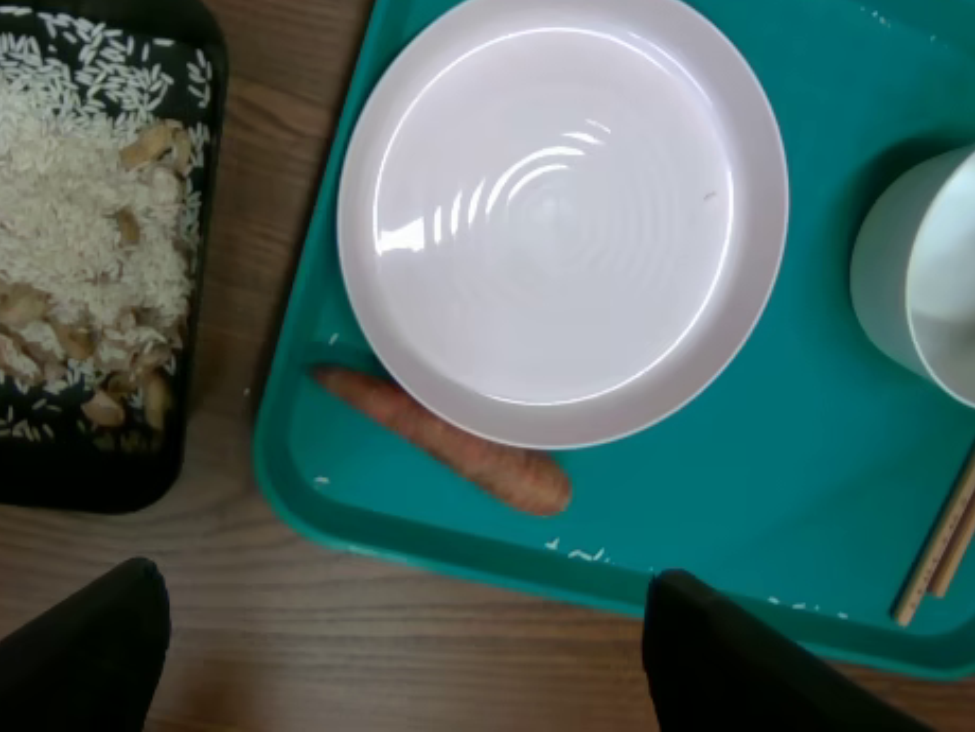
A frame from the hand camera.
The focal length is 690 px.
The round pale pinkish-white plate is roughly 186 millimeters across.
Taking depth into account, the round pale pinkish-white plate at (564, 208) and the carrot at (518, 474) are 113 millimeters apart.
